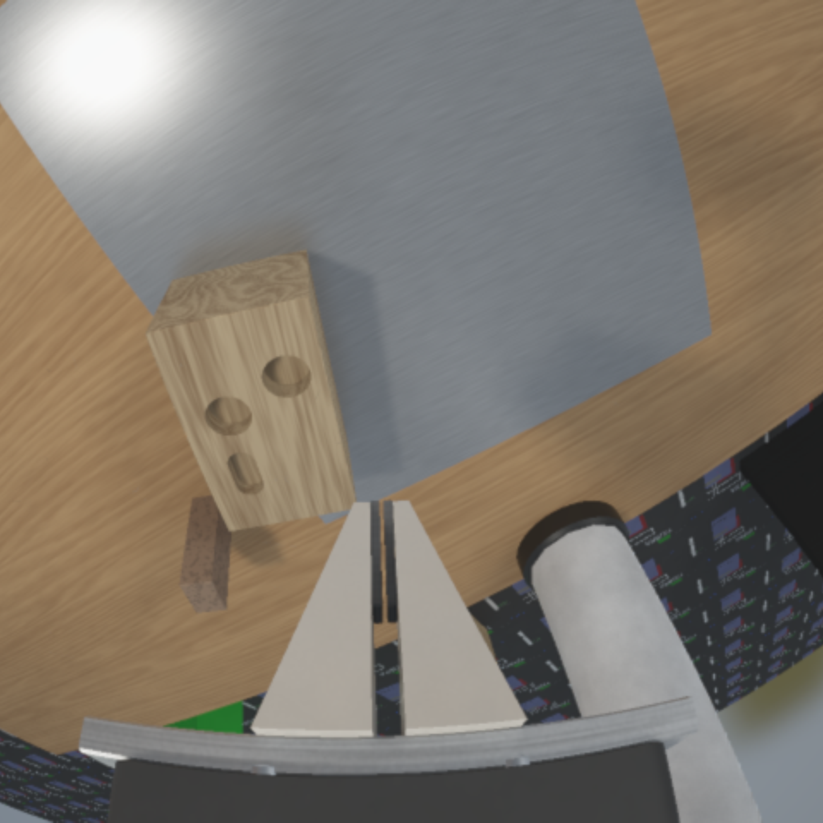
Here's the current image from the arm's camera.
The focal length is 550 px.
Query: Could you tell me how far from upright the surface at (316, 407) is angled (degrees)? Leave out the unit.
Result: 90
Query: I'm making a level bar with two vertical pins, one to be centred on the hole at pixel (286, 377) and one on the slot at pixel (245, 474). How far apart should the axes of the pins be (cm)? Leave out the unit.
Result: 5.6
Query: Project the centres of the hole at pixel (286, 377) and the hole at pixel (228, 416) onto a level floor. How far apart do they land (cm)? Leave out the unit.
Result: 3.2
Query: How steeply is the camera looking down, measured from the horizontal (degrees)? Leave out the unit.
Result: 53
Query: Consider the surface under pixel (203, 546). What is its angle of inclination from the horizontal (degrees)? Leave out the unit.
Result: 90
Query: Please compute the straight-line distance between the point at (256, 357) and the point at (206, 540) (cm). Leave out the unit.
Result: 13.6
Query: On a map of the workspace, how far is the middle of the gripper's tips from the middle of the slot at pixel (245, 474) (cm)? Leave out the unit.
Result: 10.2
